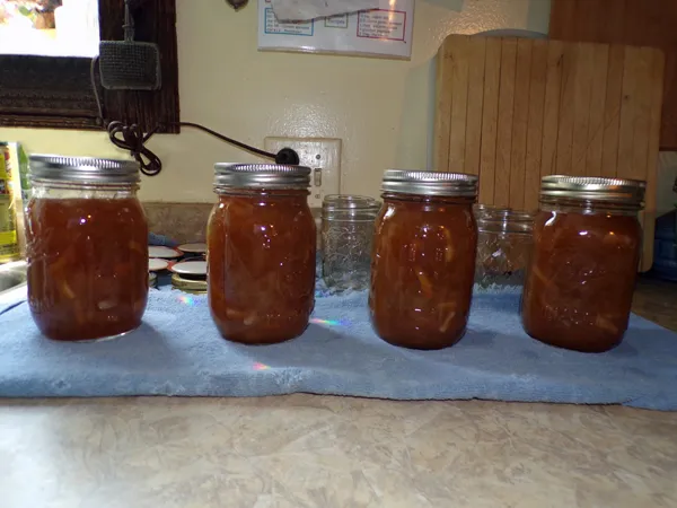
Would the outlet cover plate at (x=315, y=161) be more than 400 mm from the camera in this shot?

Yes

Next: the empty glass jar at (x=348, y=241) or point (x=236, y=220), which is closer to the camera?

point (x=236, y=220)

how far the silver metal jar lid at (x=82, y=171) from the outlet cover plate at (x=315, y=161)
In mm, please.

385

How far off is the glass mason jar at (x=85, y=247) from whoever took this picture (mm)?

525

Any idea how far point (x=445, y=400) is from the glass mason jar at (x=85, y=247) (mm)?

304

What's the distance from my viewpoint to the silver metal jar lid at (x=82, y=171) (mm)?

518

